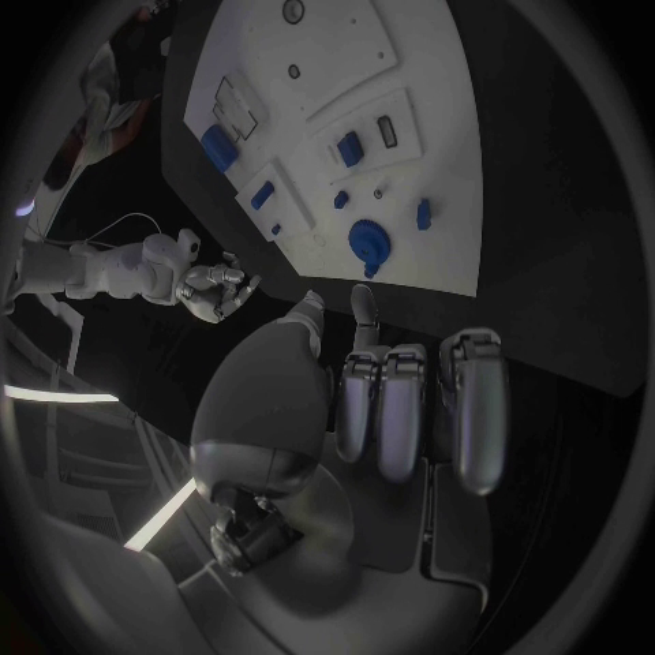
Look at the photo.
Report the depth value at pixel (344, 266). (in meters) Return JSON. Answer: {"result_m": 0.336}
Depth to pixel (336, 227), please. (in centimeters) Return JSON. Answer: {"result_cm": 26.7}
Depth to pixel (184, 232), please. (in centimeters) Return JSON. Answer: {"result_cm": 25.8}
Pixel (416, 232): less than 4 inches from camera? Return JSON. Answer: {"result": false}
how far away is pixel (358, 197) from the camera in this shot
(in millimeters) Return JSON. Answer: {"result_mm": 206}
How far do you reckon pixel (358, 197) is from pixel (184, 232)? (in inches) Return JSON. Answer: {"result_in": 11.9}
